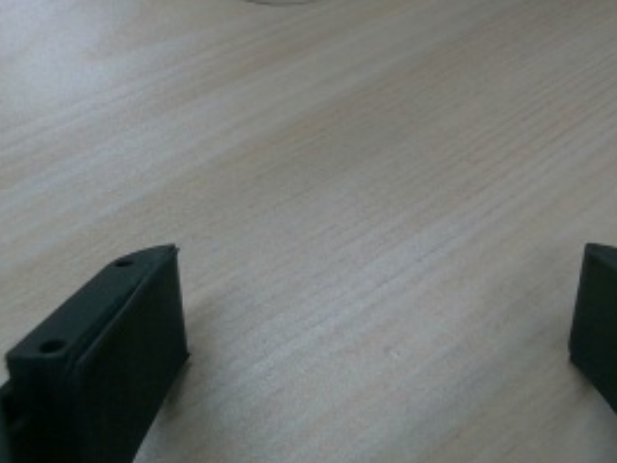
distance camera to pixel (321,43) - 15.3 centimeters
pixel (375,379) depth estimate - 10.6 centimeters
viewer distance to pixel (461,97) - 14.2 centimeters
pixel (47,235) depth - 12.6 centimeters
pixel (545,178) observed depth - 12.8 centimeters
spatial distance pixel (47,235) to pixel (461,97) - 11.4 centimeters
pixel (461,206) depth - 12.5 centimeters
